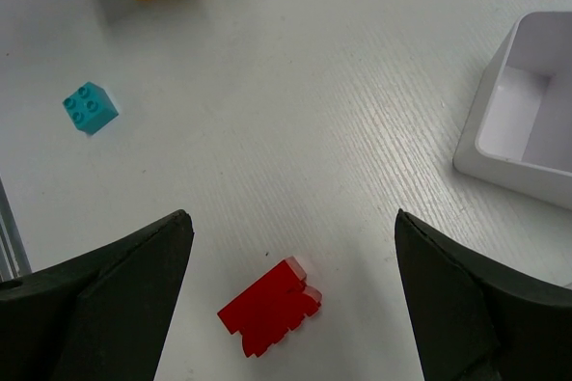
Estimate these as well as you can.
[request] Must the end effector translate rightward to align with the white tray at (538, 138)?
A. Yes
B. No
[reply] A
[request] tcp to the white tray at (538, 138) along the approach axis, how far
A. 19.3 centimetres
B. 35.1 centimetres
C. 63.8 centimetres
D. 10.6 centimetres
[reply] D
